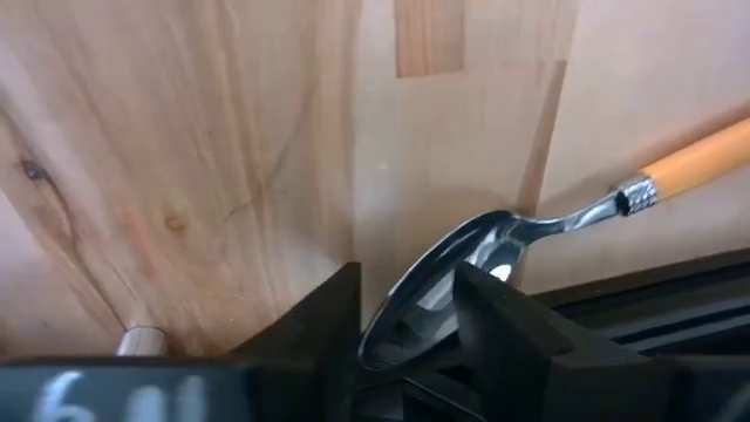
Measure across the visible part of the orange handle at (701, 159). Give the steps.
Actual size ~ 1.3 cm
Edge pixels: (694, 143), (711, 179)
Apparent size = sqrt((711 - 694)**2 + (179 - 143)**2) = 40 px
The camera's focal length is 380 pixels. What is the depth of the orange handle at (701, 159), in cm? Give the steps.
Distance from the camera = focal length * actual size / apparent size = 380 * 1.3 / 40 = 12.3 cm
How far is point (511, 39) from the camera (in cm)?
9.4
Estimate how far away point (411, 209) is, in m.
0.113
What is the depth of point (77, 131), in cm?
8.1
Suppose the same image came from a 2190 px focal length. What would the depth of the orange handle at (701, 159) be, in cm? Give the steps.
Distance from the camera = focal length * actual size / apparent size = 2190 * 1.3 / 40 = 71.2 cm
